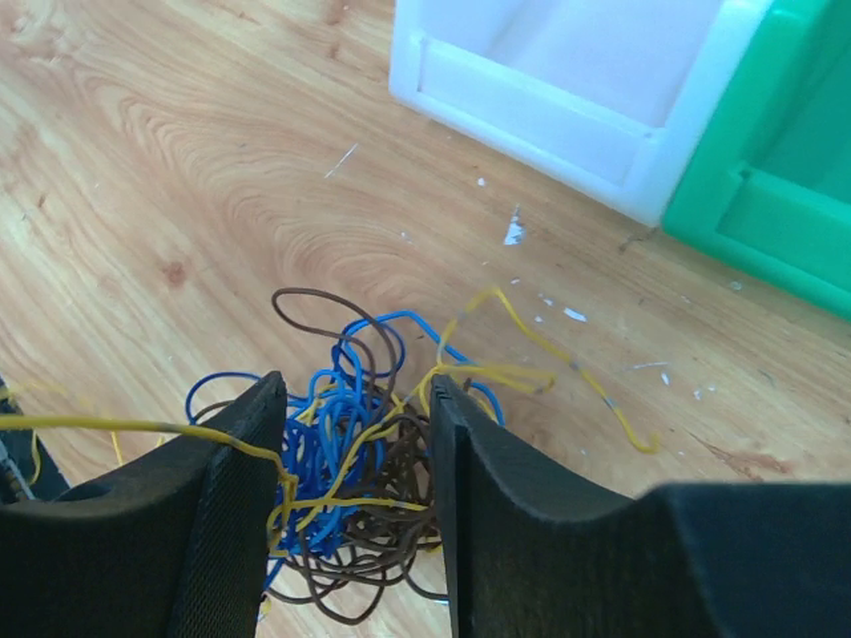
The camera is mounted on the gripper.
<question>how far do I still have to push forward to be even with the white bin at pixel (555,112)
Give it in millimetres.</question>
<answer>95 mm</answer>
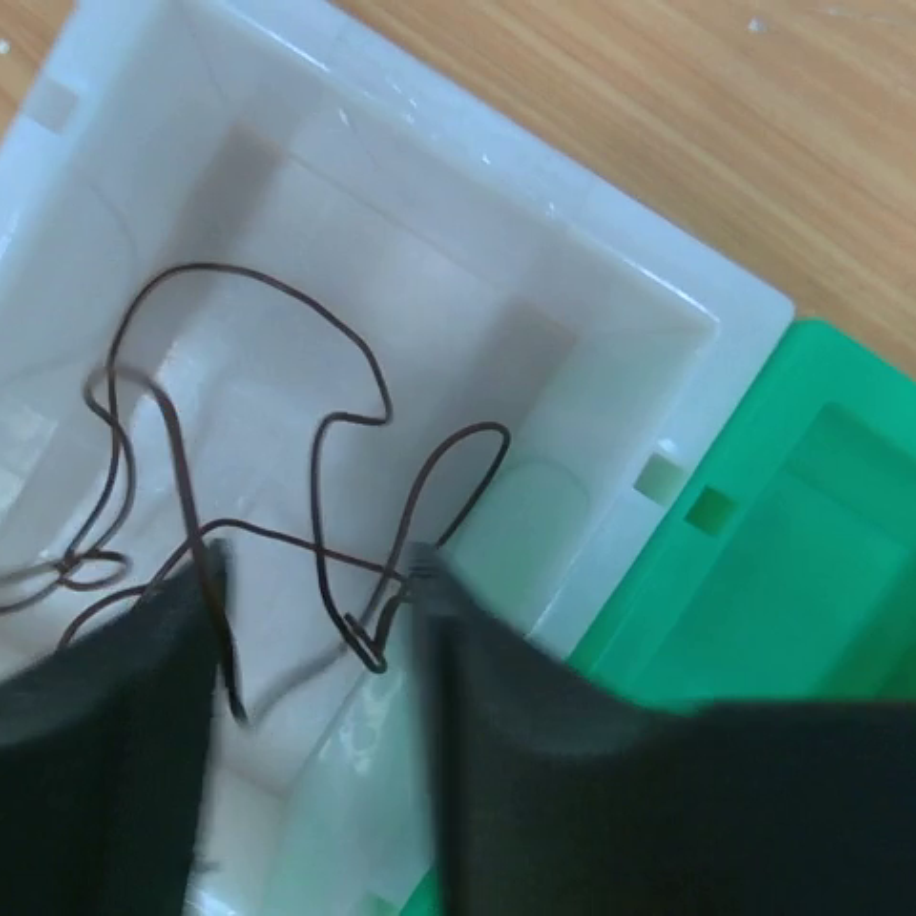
<question>how far do I still have to push forward to be even with the white bin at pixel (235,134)
Give it in millimetres.</question>
<answer>102 mm</answer>
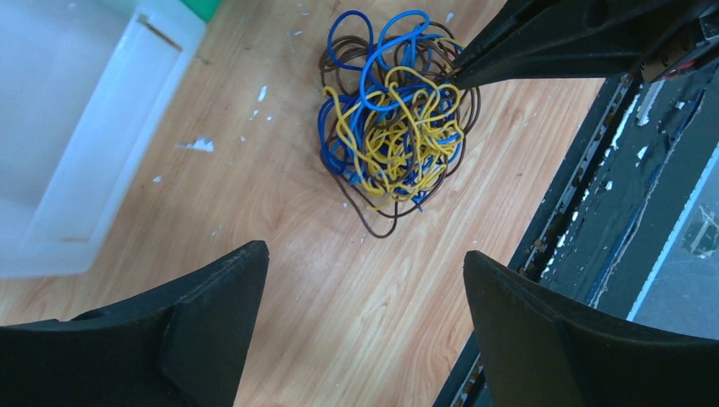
<question>how far do I still have to push forward to be even with the white bin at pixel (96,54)
Give it in millimetres.</question>
<answer>78 mm</answer>
